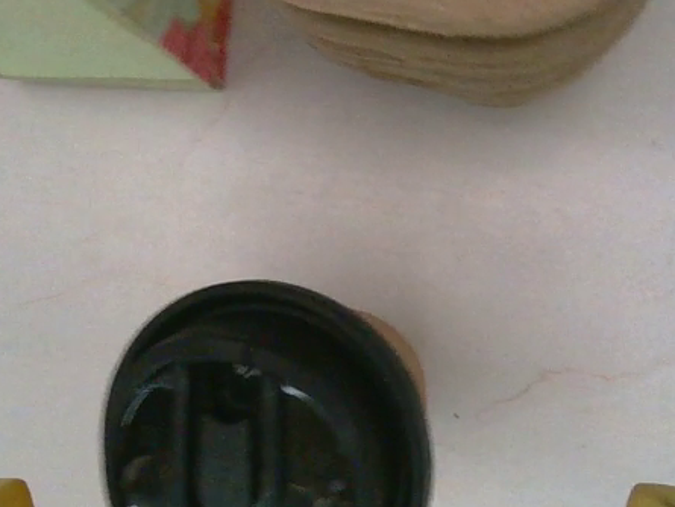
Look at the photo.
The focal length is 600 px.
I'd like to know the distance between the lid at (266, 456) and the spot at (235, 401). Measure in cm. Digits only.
1.4
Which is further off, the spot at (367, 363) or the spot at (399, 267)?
spot at (399, 267)
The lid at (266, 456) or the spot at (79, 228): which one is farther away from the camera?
spot at (79, 228)
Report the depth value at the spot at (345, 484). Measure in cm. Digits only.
12.7
